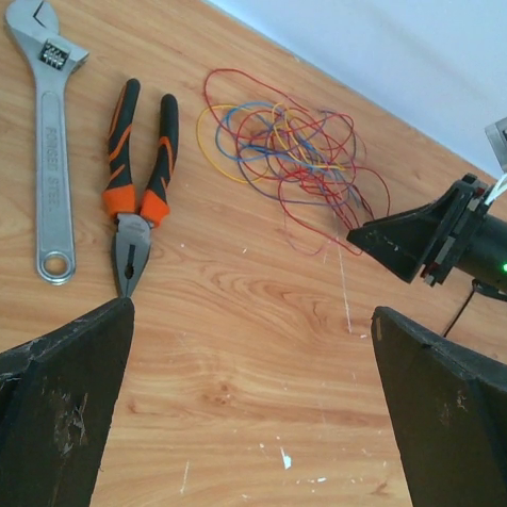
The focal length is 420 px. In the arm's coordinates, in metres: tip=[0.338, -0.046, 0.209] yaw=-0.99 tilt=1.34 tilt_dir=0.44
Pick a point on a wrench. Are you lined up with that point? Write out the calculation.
Wrench: at (52, 58)
Spot straight below the gripper: (118, 378)
Offset right in the image ≈ -0.098 m
Offset up in the image ≈ 0.248 m
Image right, in the arm's axes = (cos(yaw), sin(yaw)) = (cos(-0.99), sin(-0.99)) = (0.549, -0.836)
Image up, in the arm's axes = (-sin(yaw), cos(yaw)) = (0.836, 0.549)
Move = offset right * image right + offset up * image up = -0.098 * (0.549, -0.836) + 0.248 * (0.836, 0.549) = (0.154, 0.218) m
Goal = tip + move = (0.338, -0.046) + (0.154, 0.218) = (0.492, 0.172) m
Length of the move = sqrt(0.154^2 + 0.218^2) = 0.267 m
Lined up (within 0.02 m)? 0.267 >= 0.02, so no
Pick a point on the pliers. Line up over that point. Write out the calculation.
Pliers: at (131, 247)
Spot straight below the gripper: (118, 378)
Offset right in the image ≈ -0.008 m, ignoring height (the point only appears right of the landing spot because of the viewpoint)
Offset up in the image ≈ 0.096 m
Image right, in the arm's axes = (cos(yaw), sin(yaw)) = (cos(-0.99), sin(-0.99)) = (0.549, -0.836)
Image up, in the arm's axes = (-sin(yaw), cos(yaw)) = (0.836, 0.549)
Move = offset right * image right + offset up * image up = -0.008 * (0.549, -0.836) + 0.096 * (0.836, 0.549) = (0.076, 0.059) m
Goal = tip + move = (0.338, -0.046) + (0.076, 0.059) = (0.414, 0.013) m
Length of the move = sqrt(0.076^2 + 0.059^2) = 0.096 m
Already lined up (within 0.02 m)? 0.096 >= 0.02, so no
